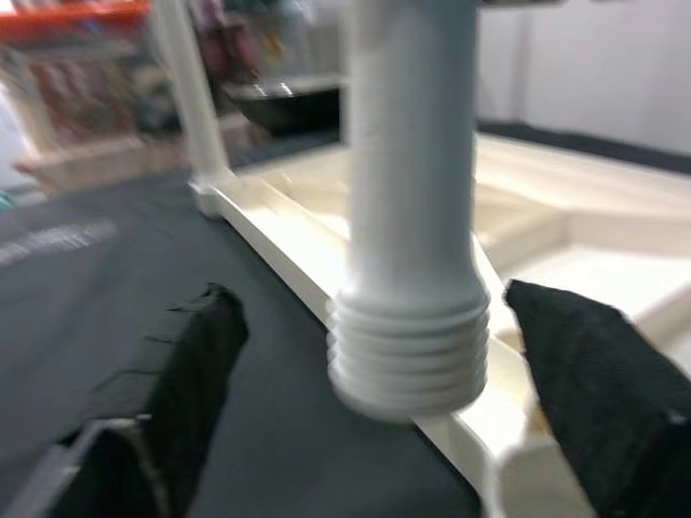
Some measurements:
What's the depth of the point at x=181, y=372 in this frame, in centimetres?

About 7.4 cm

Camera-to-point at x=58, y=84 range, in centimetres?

About 97.2 cm

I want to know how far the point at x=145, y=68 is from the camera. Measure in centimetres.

About 104.3 cm

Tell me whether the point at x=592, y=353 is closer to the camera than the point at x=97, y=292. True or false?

True

